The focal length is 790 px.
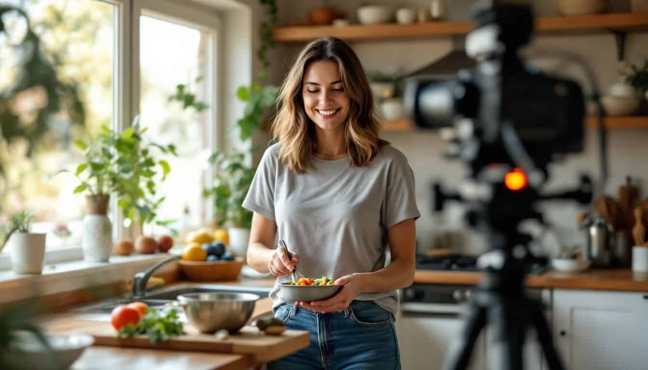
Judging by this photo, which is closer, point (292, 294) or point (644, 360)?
point (292, 294)

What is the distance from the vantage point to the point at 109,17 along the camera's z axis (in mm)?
3029

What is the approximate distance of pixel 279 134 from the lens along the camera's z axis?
2064 millimetres

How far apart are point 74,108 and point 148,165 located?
232 cm

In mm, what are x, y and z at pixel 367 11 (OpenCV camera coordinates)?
(213, -855, 3879)

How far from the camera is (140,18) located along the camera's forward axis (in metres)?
3.25

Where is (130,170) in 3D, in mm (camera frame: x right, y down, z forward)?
(-684, -52, 2779)

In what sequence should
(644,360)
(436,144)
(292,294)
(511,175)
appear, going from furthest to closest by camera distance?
1. (436,144)
2. (644,360)
3. (292,294)
4. (511,175)

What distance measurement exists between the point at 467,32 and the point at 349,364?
7.51ft

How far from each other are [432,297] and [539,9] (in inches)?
62.0

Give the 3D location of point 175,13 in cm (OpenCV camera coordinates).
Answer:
(-65, -75, 344)

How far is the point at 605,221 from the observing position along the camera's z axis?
3.66 m

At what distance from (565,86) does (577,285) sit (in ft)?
7.76

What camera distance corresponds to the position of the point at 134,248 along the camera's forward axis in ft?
10.1

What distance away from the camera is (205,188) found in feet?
12.4

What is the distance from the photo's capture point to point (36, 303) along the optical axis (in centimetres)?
60

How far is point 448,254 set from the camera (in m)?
3.93

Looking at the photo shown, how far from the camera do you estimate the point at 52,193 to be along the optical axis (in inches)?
22.8

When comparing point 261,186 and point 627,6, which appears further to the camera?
point 627,6

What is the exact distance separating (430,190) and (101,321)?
4.66 feet

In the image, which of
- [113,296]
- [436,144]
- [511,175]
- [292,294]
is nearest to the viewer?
[113,296]

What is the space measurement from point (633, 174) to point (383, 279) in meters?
2.45

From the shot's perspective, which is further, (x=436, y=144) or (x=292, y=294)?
(x=436, y=144)
